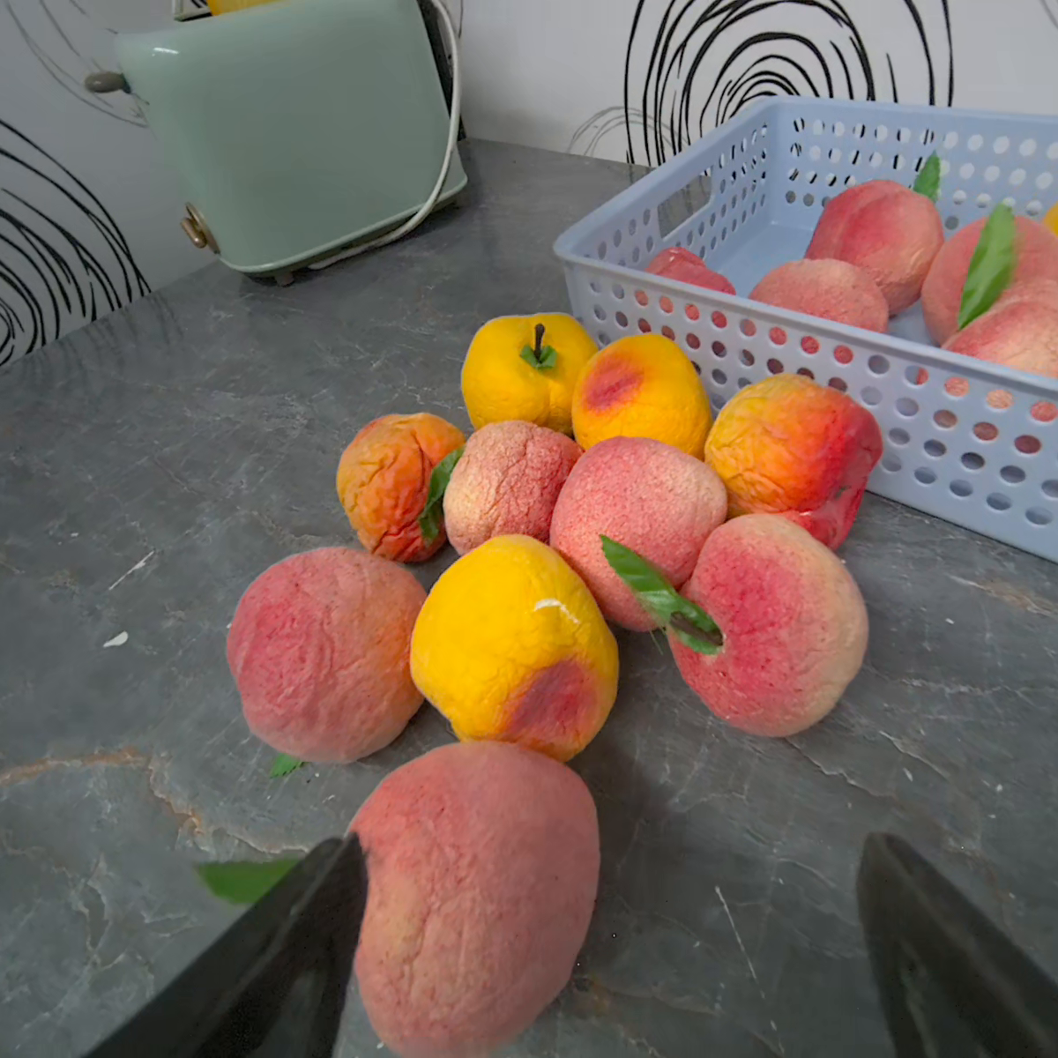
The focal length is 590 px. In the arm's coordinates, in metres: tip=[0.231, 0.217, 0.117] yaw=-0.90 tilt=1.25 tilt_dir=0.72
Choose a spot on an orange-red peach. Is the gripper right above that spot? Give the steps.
Orange-red peach: pixel (773, 585)
Where the gripper would land: (665, 996)
Offset right in the image ≈ 0.043 m
Offset up in the image ≈ 0.085 m
Image right, in the arm's axes = (cos(yaw), sin(yaw)) = (cos(-0.90), sin(-0.90)) = (0.622, -0.783)
Image up, in the arm's axes = (-sin(yaw), cos(yaw)) = (0.783, 0.622)
Move = offset right × image right + offset up × image up = 0.043 × (0.622, -0.783) + 0.085 × (0.783, 0.622) = (0.093, 0.019) m
Target = tip + move = (0.231, 0.217) + (0.093, 0.019) = (0.324, 0.236) m
Distance to move = √(0.093² + 0.019²) = 0.095 m
Lined up (within 0.02 m)? 0.095 ≥ 0.02, so no
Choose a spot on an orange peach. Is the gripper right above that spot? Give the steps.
Orange peach: pixel (644, 494)
Where the gripper would land: (665, 996)
Offset right in the image ≈ 0.004 m
Offset up in the image ≈ 0.123 m
Image right, in the arm's axes = (cos(yaw), sin(yaw)) = (cos(-0.90), sin(-0.90)) = (0.622, -0.783)
Image up, in the arm's axes = (-sin(yaw), cos(yaw)) = (0.783, 0.622)
Move = offset right × image right + offset up × image up = 0.004 × (0.622, -0.783) + 0.123 × (0.783, 0.622) = (0.099, 0.073) m
Target = tip + move = (0.231, 0.217) + (0.099, 0.073) = (0.330, 0.290) m
Distance to move = √(0.099² + 0.073²) = 0.123 m
Lined up (within 0.02 m)? 0.123 ≥ 0.02, so no
